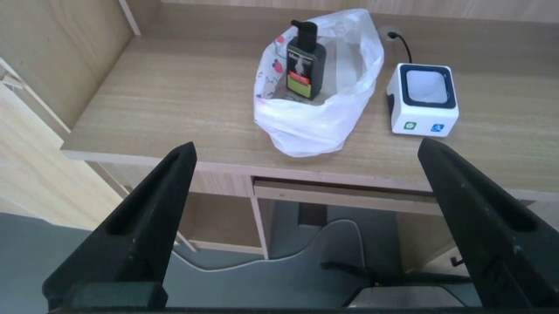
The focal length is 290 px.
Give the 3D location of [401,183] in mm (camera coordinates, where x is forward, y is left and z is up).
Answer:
(453, -193, -35)

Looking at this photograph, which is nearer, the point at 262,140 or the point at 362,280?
the point at 262,140

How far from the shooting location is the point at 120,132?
490 millimetres

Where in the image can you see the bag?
(319, 105)

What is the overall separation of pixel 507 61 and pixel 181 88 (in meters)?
0.69

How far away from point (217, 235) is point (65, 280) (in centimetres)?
96.7

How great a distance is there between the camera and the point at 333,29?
0.58 meters

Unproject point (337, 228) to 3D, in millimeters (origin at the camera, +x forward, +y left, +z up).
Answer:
(1119, -228, -263)

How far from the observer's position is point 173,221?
10.1 centimetres

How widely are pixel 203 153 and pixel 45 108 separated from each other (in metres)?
0.28

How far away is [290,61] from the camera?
490 mm

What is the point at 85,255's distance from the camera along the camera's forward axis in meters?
0.07

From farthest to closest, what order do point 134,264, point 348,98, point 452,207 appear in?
point 348,98 > point 452,207 > point 134,264

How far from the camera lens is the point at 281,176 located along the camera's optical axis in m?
0.47

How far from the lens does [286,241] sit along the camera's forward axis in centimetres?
109.7

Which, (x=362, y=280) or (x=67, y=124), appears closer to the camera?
(x=67, y=124)

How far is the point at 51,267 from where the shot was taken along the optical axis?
1098mm
